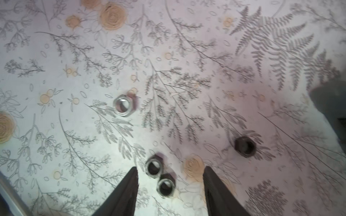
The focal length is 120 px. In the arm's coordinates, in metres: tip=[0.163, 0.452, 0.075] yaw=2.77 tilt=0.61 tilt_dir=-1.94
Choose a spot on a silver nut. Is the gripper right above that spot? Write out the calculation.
Silver nut: at (123, 105)
Where the gripper would land: (169, 155)
Gap right in the image: about -0.058 m
Gap up in the image: about 0.058 m
Image right, in the arm's axes = (cos(yaw), sin(yaw)) = (cos(2.77), sin(2.77)) = (-0.932, 0.363)
Image up, in the arm's axes = (-sin(yaw), cos(yaw)) = (-0.363, -0.932)
Move = gap right * image right + gap up * image up = -0.058 * (-0.932, 0.363) + 0.058 * (-0.363, -0.932) = (0.033, -0.075) m
Goal = tip + move = (0.163, 0.452) + (0.033, -0.075) = (0.196, 0.377) m
Distance to move = sqrt(0.033^2 + (-0.075)^2) = 0.082 m
Lined up (within 0.02 m)? 0.082 >= 0.02, so no
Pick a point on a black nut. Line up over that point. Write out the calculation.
Black nut: at (244, 147)
Where the gripper would land: (169, 155)
Gap right in the image: about 0.094 m
Gap up in the image: about 0.009 m
Image right, in the arm's axes = (cos(yaw), sin(yaw)) = (cos(2.77), sin(2.77)) = (-0.932, 0.363)
Image up, in the arm's axes = (-sin(yaw), cos(yaw)) = (-0.363, -0.932)
Move = gap right * image right + gap up * image up = 0.094 * (-0.932, 0.363) + 0.009 * (-0.363, -0.932) = (-0.091, 0.026) m
Goal = tip + move = (0.163, 0.452) + (-0.091, 0.026) = (0.072, 0.478) m
Distance to move = sqrt((-0.091)^2 + 0.026^2) = 0.095 m
Lined up before the move (within 0.02 m)? 0.095 >= 0.02, so no
